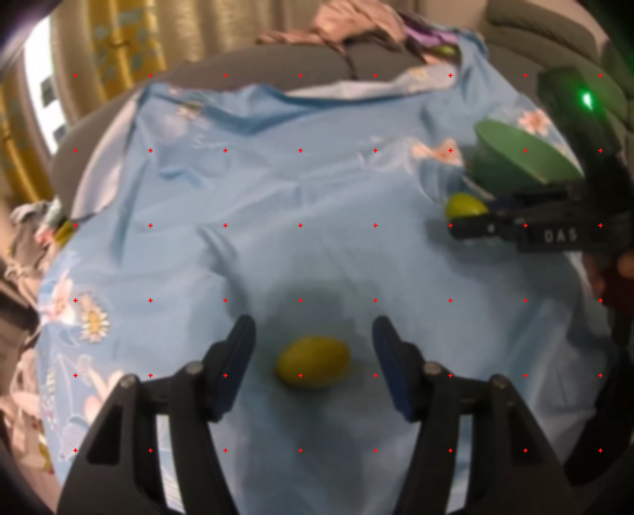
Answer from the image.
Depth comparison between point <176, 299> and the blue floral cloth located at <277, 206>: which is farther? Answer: That would be the blue floral cloth located at <277, 206>.
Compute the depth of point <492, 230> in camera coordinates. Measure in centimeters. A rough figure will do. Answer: I'd estimate 13 cm.
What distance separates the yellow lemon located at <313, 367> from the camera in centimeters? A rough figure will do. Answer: That's 13 cm.
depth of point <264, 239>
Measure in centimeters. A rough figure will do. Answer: Depth: 23 cm.
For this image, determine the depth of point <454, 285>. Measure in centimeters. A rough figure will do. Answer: 18 cm, roughly.
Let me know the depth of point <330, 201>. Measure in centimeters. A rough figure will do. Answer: It's 26 cm away.
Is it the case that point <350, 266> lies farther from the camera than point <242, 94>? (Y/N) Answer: N.
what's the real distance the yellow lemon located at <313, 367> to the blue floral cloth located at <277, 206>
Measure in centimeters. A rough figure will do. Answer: Around 16 cm, point to point.
